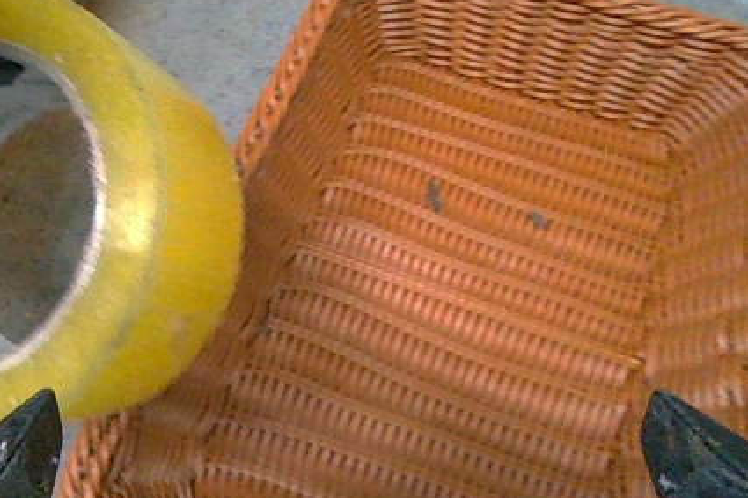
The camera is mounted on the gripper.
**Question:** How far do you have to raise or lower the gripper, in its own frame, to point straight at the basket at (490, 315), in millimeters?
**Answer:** 125 mm down

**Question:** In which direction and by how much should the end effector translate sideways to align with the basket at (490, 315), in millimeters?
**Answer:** 92 mm right

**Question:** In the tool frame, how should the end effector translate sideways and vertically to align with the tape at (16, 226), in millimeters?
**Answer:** 149 mm left / 105 mm down

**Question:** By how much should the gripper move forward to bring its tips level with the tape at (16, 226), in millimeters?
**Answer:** 252 mm

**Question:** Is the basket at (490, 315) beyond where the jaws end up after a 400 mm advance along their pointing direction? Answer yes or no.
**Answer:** No

